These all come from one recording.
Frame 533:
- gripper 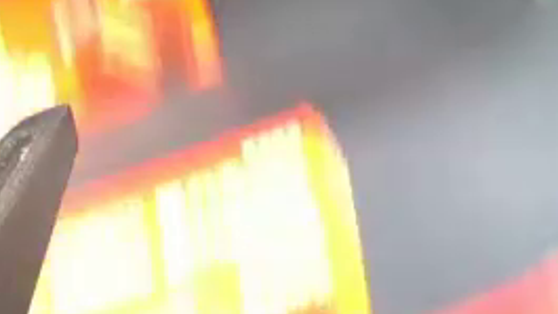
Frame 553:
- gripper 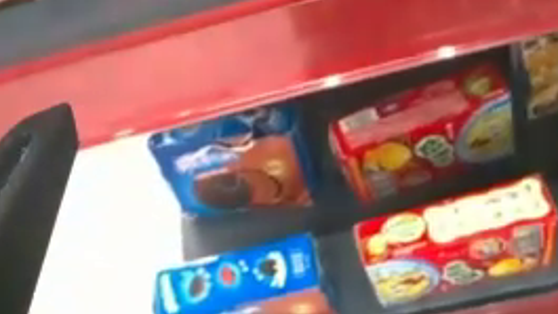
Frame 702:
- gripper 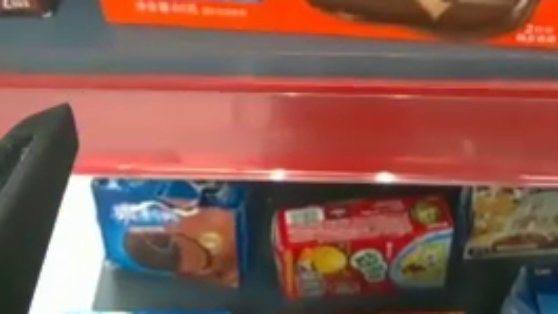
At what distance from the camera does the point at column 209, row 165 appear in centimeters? Estimated at 23.9 cm.
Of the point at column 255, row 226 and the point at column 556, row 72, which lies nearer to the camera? Should be the point at column 556, row 72.
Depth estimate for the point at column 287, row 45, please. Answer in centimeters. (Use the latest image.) Maybe 23.2 cm.
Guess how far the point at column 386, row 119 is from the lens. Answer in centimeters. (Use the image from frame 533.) Roughly 39.7 cm.
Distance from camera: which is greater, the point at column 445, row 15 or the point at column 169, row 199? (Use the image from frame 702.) the point at column 169, row 199
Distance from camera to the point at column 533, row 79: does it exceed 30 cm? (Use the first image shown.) Yes.
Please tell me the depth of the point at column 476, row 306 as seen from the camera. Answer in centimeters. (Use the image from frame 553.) Its depth is about 51.6 cm.
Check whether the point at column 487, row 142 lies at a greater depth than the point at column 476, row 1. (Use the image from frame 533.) No.
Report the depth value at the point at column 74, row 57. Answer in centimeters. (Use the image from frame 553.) Depth: 22.9 cm.
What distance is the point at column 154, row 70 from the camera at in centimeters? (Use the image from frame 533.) Looks like 46.1 cm.
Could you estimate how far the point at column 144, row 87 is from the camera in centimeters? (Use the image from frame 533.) Close to 45.1 cm.
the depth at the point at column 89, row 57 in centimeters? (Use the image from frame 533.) Approximately 44.3 cm.
